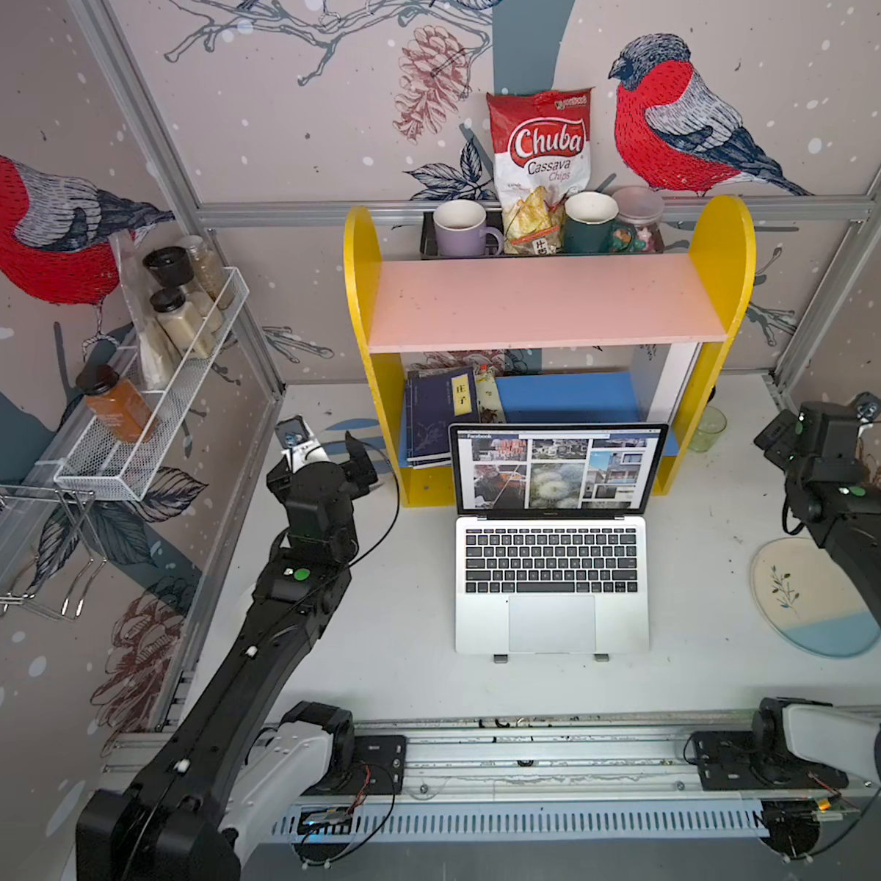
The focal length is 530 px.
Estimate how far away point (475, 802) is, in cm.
72.2
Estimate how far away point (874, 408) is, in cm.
67.3
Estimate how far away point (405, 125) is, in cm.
87.1
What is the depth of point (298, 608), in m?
0.530
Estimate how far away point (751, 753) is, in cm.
73.4
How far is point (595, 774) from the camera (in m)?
0.738
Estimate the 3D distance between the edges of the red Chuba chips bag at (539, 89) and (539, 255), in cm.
23.5
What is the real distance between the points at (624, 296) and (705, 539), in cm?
48.6
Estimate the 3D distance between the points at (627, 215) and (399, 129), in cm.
39.8
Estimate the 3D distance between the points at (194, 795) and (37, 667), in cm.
42.8
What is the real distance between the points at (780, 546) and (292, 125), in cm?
109.9
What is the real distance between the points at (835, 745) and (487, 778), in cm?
43.7
